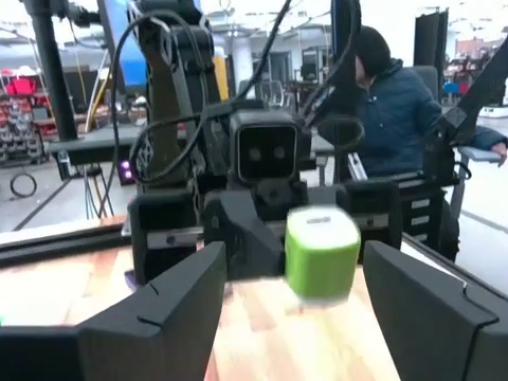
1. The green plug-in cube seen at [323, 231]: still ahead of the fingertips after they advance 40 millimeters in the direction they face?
no
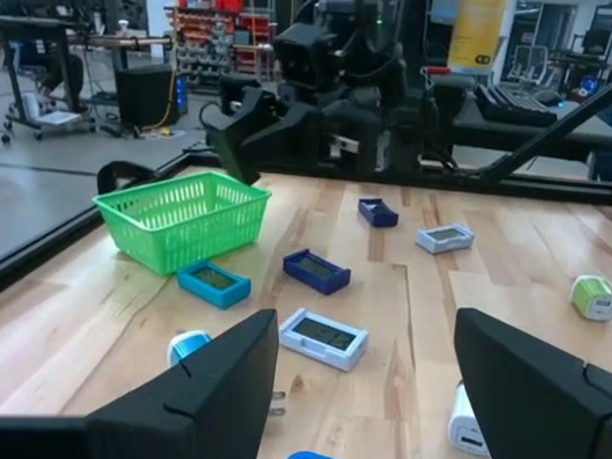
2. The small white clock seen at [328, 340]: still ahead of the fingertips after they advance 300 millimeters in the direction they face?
no
